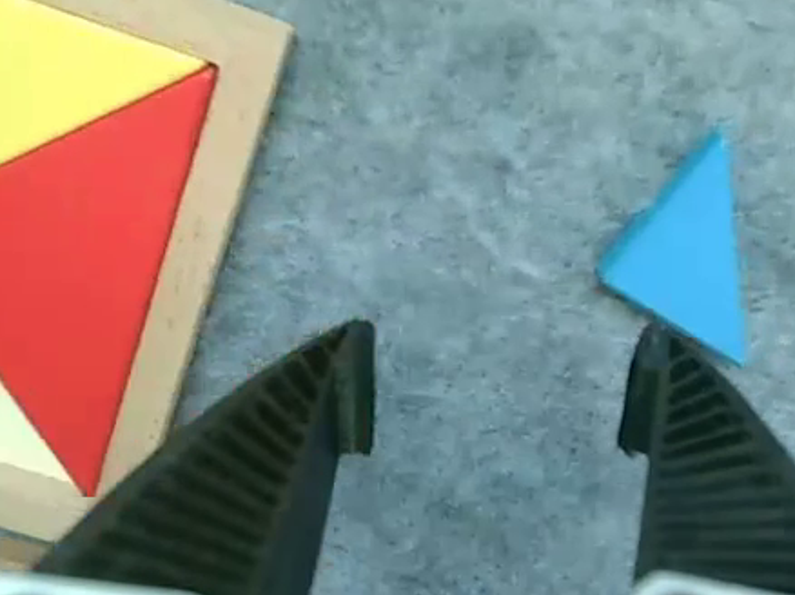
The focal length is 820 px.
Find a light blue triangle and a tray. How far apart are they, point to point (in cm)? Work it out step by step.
Light blue triangle: at (688, 256), depth ~ 14.9 cm
Tray: at (235, 202), depth ~ 14.5 cm
Difference in the image plane ~ 8.2 cm
Depth difference = 14.9 - 14.5 = 0.4 cm
Total distance = sqrt(difference in the image plane**2 + depth difference**2) = sqrt(8.2**2 + 0.4**2) = 8.2 cm
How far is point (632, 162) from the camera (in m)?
0.151
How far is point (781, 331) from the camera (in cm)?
16.1
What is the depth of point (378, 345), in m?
0.164
